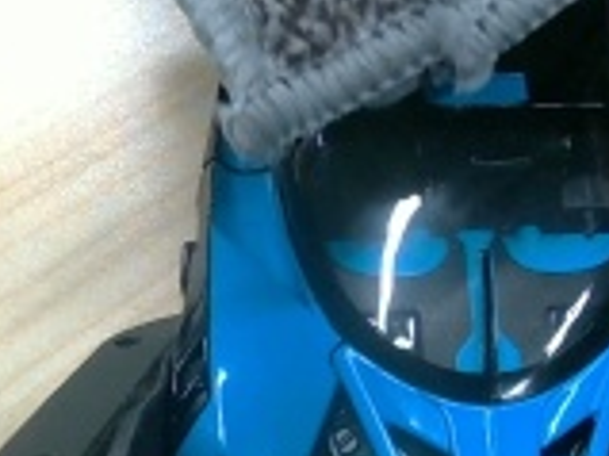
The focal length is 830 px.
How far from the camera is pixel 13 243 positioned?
0.132 m

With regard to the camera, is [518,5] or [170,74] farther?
[170,74]

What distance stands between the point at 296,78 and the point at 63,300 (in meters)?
0.061

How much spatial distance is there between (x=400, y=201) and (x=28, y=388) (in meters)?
0.062

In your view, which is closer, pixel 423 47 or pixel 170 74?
pixel 423 47

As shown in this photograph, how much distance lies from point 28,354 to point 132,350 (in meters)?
0.041

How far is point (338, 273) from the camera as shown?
84 millimetres

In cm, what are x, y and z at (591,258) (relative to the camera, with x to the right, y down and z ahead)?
(2.9, 0.3, 8.2)

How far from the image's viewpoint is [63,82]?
0.496 feet

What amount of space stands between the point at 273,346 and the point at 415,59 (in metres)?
0.030

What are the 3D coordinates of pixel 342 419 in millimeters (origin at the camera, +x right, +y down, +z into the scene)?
(4, 18, 76)

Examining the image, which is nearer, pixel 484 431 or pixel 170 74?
pixel 484 431

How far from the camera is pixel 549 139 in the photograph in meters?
0.088

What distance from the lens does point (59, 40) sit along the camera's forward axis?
0.157 m

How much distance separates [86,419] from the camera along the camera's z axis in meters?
0.073

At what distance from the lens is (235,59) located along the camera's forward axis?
8.2 centimetres

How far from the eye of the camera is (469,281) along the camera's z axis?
81mm

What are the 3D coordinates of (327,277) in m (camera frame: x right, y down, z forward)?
(0.002, 0.005, 0.084)

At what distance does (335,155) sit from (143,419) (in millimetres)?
33

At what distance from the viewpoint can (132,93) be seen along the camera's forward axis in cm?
14.8

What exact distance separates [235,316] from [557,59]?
0.045 m
